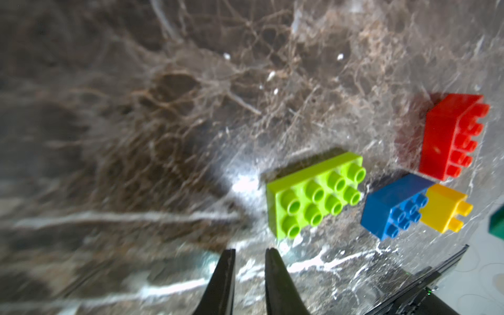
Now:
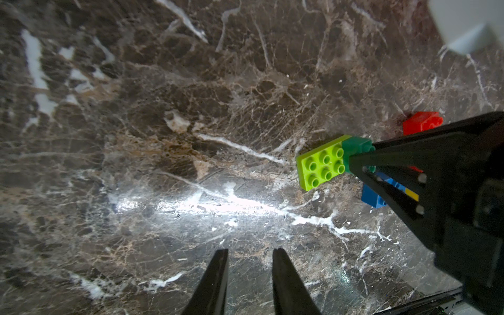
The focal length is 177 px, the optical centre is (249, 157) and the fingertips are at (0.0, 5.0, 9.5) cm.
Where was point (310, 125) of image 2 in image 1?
[285, 146]
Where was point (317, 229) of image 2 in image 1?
[301, 274]
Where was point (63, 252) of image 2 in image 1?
out of view
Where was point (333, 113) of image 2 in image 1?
[325, 117]
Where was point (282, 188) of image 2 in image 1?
[242, 249]
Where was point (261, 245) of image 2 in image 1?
out of view
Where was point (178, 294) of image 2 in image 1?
out of view
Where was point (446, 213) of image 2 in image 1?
out of view
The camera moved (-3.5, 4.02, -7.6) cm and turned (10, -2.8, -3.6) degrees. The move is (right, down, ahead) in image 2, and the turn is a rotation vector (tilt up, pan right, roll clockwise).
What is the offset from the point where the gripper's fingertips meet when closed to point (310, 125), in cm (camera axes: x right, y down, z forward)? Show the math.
Match in image 1: (285, 146)
Lens distortion: small
With the camera's turn undone = (285, 146) rotated by (-10, 2.8, 3.6) degrees = (294, 180)
Disparity in y = 180 − 125 = 55 px
Pixels from centre = 180 − 157 = 23 px
Depth = (focal length × move down − pixels from centre × move ahead) / disparity = (177 × 4.02 − 23 × (-7.6)) / 55 = (711.54 − (-174.8)) / 55 = 886.34 / 55 = 16.1 cm
Right of the camera ≈ 5.6 cm
Down from the camera ≈ -2.7 cm
Offset = (right, down, depth) − fingertips = (5.6, -2.7, 16.1) − (0.0, 5.0, 9.5) = (5.6, -7.7, 6.6) cm
Between the fingers? no
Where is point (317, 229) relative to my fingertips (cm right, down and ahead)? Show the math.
Match in image 1: (301, 274)
Lens distortion: small
With the camera's turn undone = (301, 274) rotated by (-10, 2.8, 3.6) degrees = (309, 331)
Disparity in y = 331 − 229 = 102 px
Pixels from centre = 331 − 157 = 174 px
Depth = (focal length × move down − pixels from centre × move ahead) / disparity = (177 × 4.02 − 174 × (-7.6)) / 102 = (711.54 − (-1322.4)) / 102 = 2033.94 / 102 = 19.9 cm
Right of the camera ≈ 7.7 cm
Down from the camera ≈ 7.6 cm
Offset = (right, down, depth) − fingertips = (7.7, 7.6, 19.9) − (0.0, 5.0, 9.5) = (7.7, 2.6, 10.4) cm
Between the fingers? no
